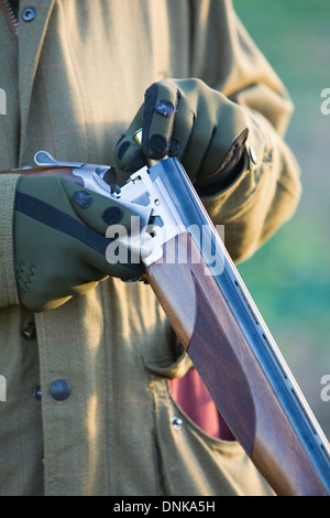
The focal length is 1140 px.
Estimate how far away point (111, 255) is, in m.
0.91
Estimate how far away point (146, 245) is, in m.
0.91
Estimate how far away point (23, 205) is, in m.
0.93
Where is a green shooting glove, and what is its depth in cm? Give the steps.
Pixel: (63, 240)
Edges: (56, 306), (67, 180)
Size in pixels = √((67 − 56)² + (306 − 180)²) = 126 px
Physical size ≈ 10.3 cm
Depth = focal length × physical size / size in pixels = 1140 × 10.3 / 126 = 93.2 cm
